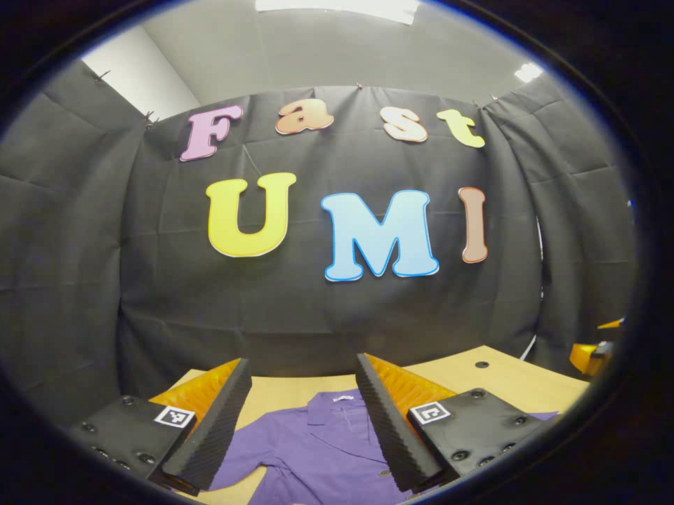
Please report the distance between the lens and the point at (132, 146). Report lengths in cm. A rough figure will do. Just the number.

76

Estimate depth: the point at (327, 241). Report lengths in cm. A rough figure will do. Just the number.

75

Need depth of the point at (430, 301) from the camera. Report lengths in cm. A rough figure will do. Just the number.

76

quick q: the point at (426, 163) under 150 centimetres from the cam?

yes

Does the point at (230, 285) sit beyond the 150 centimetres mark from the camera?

no

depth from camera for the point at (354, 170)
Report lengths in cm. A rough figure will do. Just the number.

81

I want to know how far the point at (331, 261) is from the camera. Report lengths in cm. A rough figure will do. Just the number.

74

